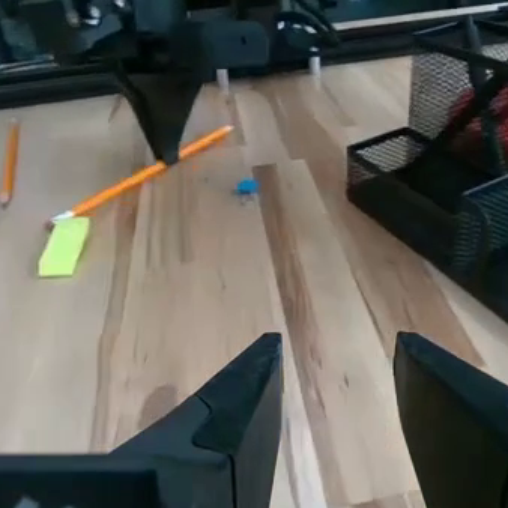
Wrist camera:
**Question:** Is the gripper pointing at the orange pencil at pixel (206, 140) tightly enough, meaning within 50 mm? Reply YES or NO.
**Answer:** NO

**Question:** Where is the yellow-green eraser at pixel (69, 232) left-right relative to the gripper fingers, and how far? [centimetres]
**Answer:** Left 16.8 cm

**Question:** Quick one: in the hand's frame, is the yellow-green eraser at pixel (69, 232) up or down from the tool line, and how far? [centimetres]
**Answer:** Down 3.9 cm

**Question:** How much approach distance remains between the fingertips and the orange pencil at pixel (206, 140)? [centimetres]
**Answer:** About 34.5 cm

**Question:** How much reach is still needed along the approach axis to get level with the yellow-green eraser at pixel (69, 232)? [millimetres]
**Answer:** About 225 mm

